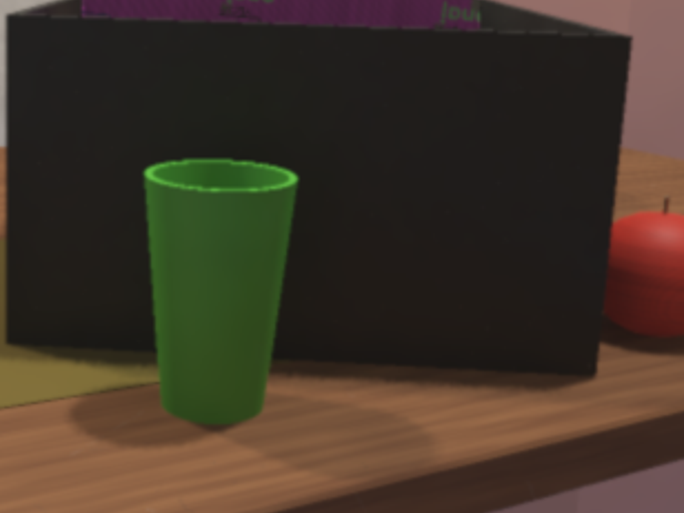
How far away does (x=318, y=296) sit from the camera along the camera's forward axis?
1.969 ft

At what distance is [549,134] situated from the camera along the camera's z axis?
1.922 ft

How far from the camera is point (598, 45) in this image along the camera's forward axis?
0.576 metres

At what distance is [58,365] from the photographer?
574 millimetres

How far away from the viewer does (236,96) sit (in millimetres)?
571

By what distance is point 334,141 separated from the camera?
580mm

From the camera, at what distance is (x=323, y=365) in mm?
607

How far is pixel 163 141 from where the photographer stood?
0.574m

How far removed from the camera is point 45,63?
560mm

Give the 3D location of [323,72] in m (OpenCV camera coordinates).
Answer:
(-0.009, -0.089, 0.571)
